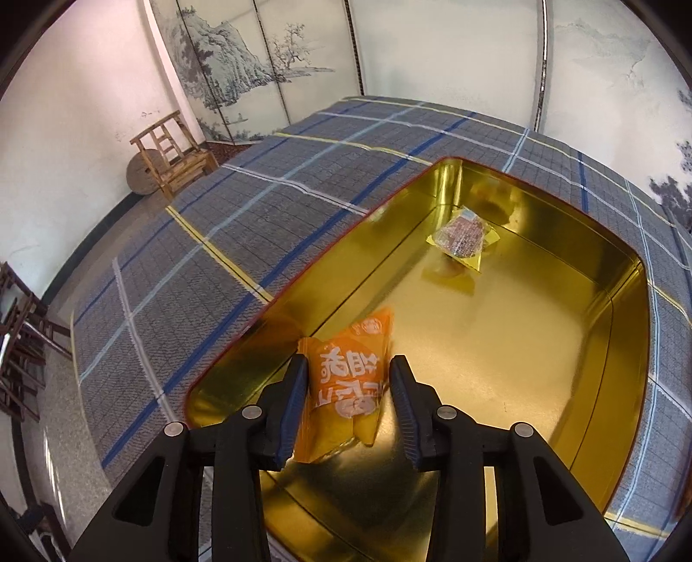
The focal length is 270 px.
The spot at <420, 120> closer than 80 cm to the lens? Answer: Yes.
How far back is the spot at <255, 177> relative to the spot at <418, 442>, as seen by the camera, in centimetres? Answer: Approximately 23 cm.
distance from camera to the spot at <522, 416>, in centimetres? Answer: Approximately 11 cm.
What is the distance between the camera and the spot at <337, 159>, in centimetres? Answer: Approximately 29 cm.
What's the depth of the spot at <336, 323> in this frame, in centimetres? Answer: Approximately 16 cm.
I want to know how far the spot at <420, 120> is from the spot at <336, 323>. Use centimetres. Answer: Approximately 37 cm.
